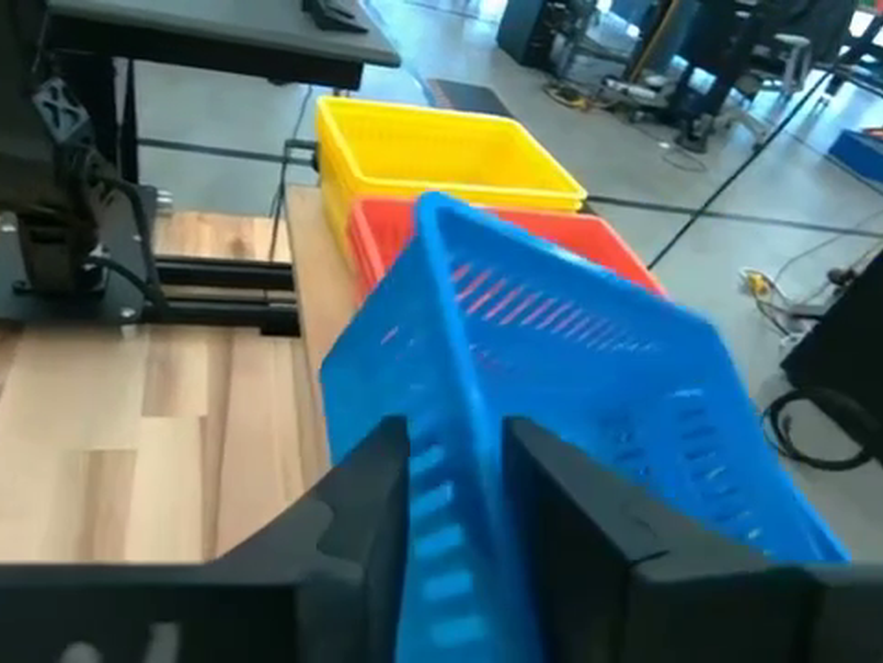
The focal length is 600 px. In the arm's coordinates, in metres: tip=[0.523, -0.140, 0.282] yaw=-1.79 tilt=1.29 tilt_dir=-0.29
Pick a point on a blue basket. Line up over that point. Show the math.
Blue basket: pixel (497, 330)
Going straight down, the gripper lands at: (462, 436)
Error right in the image ≈ 0.027 m
Error up in the image ≈ 0.079 m
Image right, in the arm's axes = (cos(yaw), sin(yaw)) = (cos(-1.79), sin(-1.79)) = (-0.217, -0.976)
Image up, in the arm's axes = (-sin(yaw), cos(yaw)) = (0.976, -0.217)
Move = error right × image right + error up × image up = 0.027 × (-0.217, -0.976) + 0.079 × (0.976, -0.217) = (0.071, -0.043) m
Target = tip + move = (0.523, -0.140) + (0.071, -0.043) = (0.594, -0.183) m
Distance to move = √(0.071² + (-0.043)²) = 0.083 m
Lined up before moving (within 0.02 m)? 0.083 ≥ 0.02, so no
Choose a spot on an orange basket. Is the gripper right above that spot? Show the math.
Orange basket: pixel (580, 232)
Going straight down, the gripper lands at: (462, 436)
Error right in the image ≈ 0.107 m
Error up in the image ≈ 0.235 m
Image right, in the arm's axes = (cos(yaw), sin(yaw)) = (cos(-1.79), sin(-1.79)) = (-0.217, -0.976)
Image up, in the arm's axes = (-sin(yaw), cos(yaw)) = (0.976, -0.217)
Move = error right × image right + error up × image up = 0.107 × (-0.217, -0.976) + 0.235 × (0.976, -0.217) = (0.206, -0.155) m
Target = tip + move = (0.523, -0.140) + (0.206, -0.155) = (0.729, -0.295) m
Distance to move = √(0.206² + (-0.155)²) = 0.258 m
Lined up (within 0.02 m)? 0.258 ≥ 0.02, so no
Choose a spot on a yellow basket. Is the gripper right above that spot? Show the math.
Yellow basket: pixel (400, 150)
Going straight down, the gripper lands at: (462, 436)
Error right in the image ≈ 0.003 m
Error up in the image ≈ 0.340 m
Image right, in the arm's axes = (cos(yaw), sin(yaw)) = (cos(-1.79), sin(-1.79)) = (-0.217, -0.976)
Image up, in the arm's axes = (-sin(yaw), cos(yaw)) = (0.976, -0.217)
Move = error right × image right + error up × image up = 0.003 × (-0.217, -0.976) + 0.340 × (0.976, -0.217) = (0.331, -0.077) m
Target = tip + move = (0.523, -0.140) + (0.331, -0.077) = (0.854, -0.217) m
Distance to move = √(0.331² + (-0.077)²) = 0.340 m
Lined up (within 0.02 m)? 0.340 ≥ 0.02, so no
